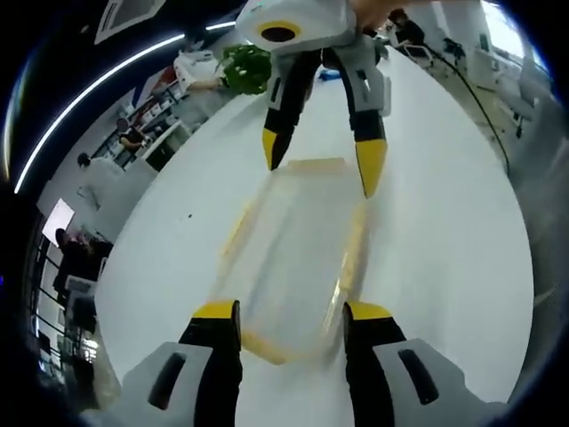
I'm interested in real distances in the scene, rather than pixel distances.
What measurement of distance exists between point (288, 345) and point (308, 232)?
0.129 metres

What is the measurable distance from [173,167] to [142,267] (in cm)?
47.5

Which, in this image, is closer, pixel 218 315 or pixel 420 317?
pixel 218 315

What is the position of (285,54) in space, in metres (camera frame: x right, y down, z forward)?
(-0.004, -0.147, 0.129)

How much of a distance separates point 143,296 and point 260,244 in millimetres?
316

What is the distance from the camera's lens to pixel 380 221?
19.8 cm

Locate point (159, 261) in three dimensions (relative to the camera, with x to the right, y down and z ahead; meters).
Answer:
(-0.281, 0.104, 0.325)

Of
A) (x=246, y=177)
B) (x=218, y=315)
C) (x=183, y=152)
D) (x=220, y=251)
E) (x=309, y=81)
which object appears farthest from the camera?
(x=183, y=152)

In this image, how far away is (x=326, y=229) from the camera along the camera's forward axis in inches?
8.36

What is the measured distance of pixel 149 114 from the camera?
305.7 centimetres

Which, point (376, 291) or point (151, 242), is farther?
point (151, 242)

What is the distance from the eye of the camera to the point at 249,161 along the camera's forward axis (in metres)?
0.397

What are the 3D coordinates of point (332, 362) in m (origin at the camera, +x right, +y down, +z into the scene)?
(0.038, 0.137, 0.131)

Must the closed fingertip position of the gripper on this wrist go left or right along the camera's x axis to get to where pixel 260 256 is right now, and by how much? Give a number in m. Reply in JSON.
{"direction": "left", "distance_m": 0.034}

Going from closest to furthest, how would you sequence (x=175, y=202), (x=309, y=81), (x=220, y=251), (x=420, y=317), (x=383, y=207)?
(x=420, y=317), (x=309, y=81), (x=383, y=207), (x=220, y=251), (x=175, y=202)

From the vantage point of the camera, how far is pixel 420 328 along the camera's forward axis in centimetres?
11.5

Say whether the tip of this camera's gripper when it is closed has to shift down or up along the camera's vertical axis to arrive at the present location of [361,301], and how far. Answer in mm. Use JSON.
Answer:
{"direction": "down", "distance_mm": 33}

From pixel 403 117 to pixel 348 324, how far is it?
38.0 cm

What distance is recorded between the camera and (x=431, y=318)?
11.6 centimetres

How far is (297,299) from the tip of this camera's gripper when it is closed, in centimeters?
6.6

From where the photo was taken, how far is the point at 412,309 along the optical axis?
130mm

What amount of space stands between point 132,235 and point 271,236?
2.003ft

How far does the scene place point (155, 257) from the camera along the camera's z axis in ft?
1.129

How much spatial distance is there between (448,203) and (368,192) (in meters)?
0.131

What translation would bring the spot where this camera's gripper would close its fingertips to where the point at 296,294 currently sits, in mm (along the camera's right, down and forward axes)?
(9, 33, 57)

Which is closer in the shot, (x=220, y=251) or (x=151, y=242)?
(x=220, y=251)

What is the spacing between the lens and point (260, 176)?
1.126 feet
